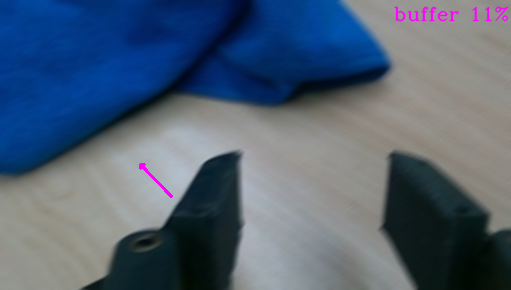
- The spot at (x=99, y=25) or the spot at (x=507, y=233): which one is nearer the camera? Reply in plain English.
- I'd say the spot at (x=507, y=233).
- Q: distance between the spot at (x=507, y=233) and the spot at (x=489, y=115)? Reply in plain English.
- Just about 13.1 cm.
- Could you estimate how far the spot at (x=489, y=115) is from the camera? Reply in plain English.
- About 16.9 cm from the camera.
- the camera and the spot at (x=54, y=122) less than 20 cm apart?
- Yes.
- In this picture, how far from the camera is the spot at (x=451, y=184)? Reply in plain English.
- Depth: 7.6 cm.
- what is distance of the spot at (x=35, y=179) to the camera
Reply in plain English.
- Estimated at 15.2 cm.
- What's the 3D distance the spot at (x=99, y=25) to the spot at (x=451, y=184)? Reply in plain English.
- ~15.7 cm
